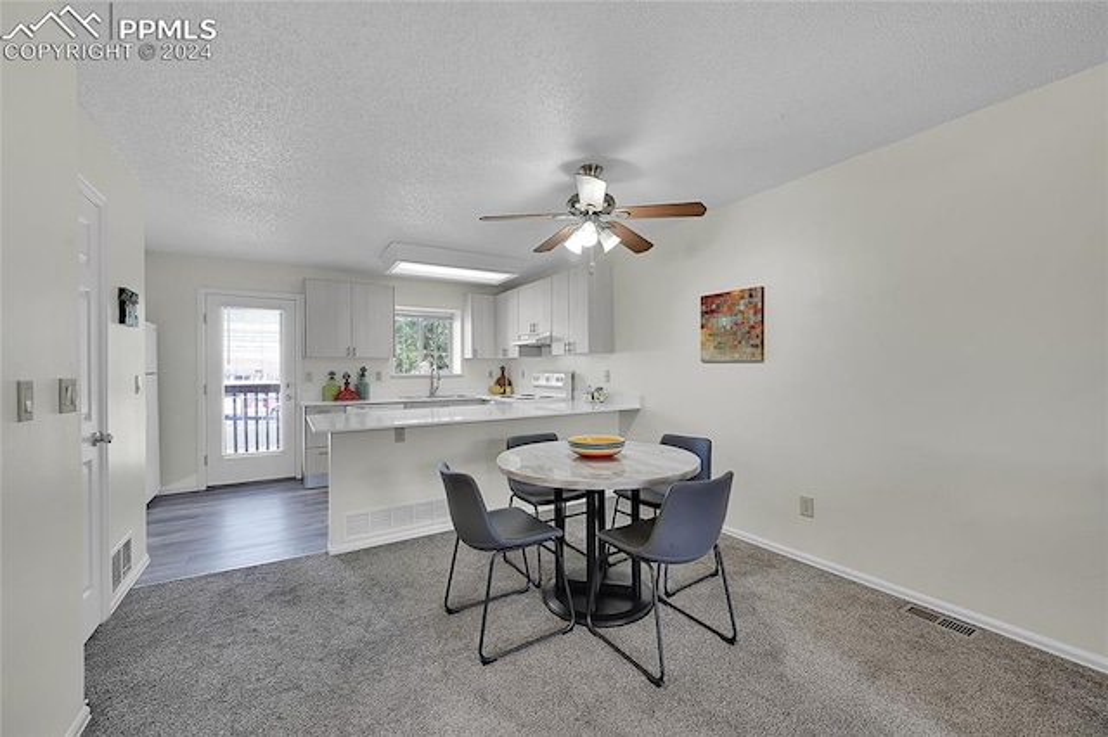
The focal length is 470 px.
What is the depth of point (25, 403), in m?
1.26
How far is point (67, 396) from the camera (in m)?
1.50
